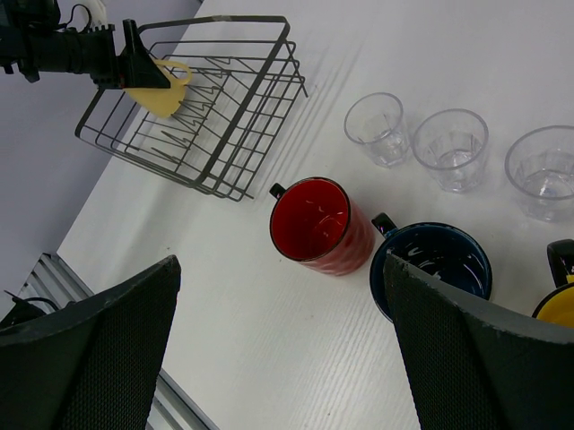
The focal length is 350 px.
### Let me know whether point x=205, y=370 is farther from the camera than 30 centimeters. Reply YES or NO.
YES

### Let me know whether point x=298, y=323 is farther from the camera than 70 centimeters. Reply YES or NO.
NO

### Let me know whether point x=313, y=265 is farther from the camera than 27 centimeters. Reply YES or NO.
YES

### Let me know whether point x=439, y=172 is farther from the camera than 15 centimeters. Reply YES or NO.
YES

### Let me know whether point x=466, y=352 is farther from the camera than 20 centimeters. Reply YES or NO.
NO

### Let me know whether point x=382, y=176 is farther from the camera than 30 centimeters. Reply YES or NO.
YES

